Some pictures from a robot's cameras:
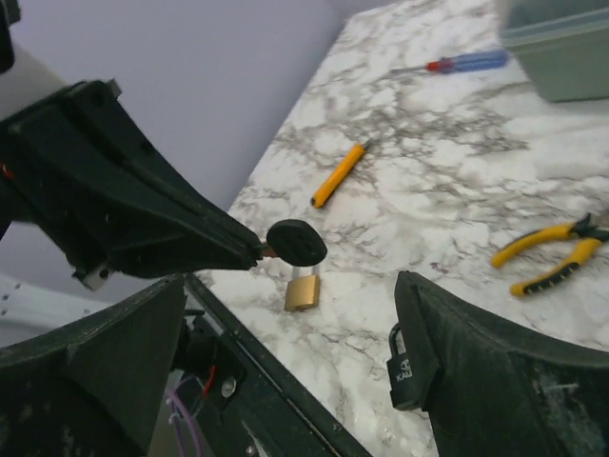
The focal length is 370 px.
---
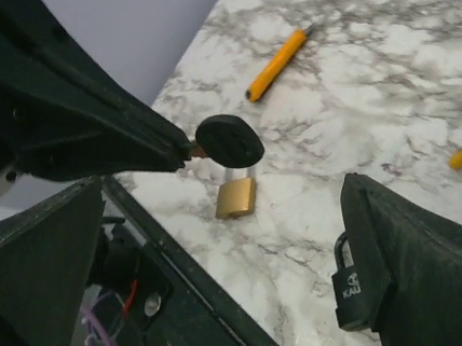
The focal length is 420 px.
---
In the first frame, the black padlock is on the right.
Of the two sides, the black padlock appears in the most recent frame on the right.
